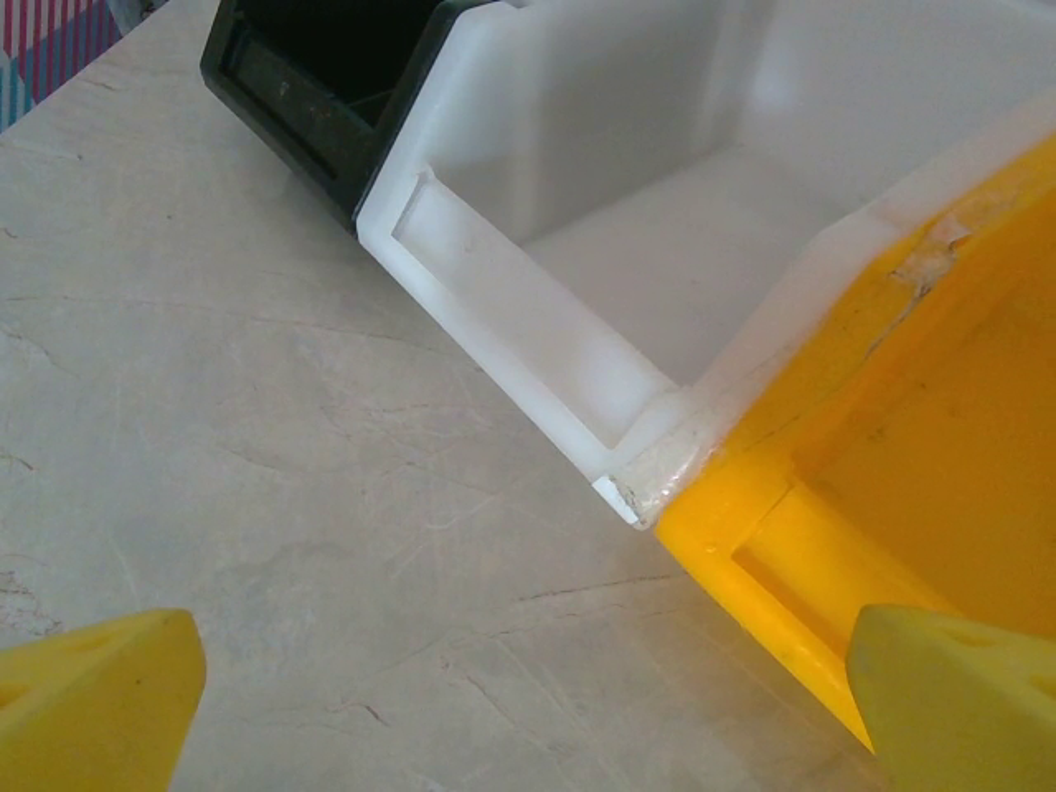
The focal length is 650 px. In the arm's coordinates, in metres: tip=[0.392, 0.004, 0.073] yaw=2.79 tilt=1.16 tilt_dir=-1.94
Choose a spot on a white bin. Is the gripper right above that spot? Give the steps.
White bin: at (611, 172)
Going straight down, the gripper lands at: (510, 738)
Gap right in the picture ≈ 0.035 m
Gap up in the picture ≈ 0.182 m
Picture right, in the arm's axes = (cos(yaw), sin(yaw)) = (cos(2.79), sin(2.79)) = (-0.939, 0.344)
Picture up, in the arm's axes = (-sin(yaw), cos(yaw)) = (-0.344, -0.939)
Move = gap right · picture right + gap up · picture up = 0.035 · (-0.939, 0.344) + 0.182 · (-0.344, -0.939) = (-0.095, -0.159) m
New position = tip + move = (0.392, 0.004) + (-0.095, -0.159) = (0.297, -0.155) m
Length of the move = √((-0.095)² + (-0.159)²) = 0.185 m
Lined up (within 0.02 m)? 0.185 ≥ 0.02, so no
